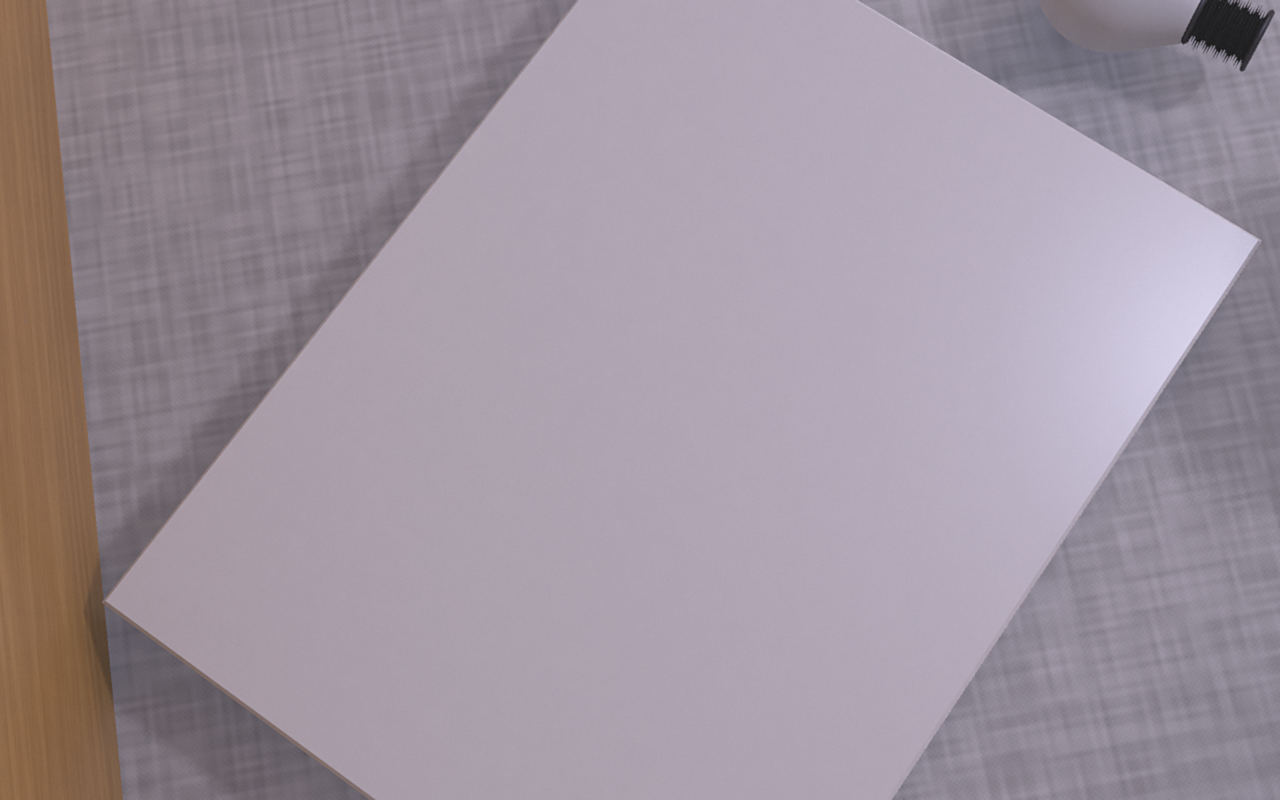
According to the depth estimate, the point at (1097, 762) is forty-seven centimetres from the camera.
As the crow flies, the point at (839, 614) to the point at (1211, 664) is nine centimetres.
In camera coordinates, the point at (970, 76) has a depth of fifty centimetres.
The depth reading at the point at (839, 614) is forty-six centimetres.
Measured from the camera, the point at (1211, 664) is forty-eight centimetres away.
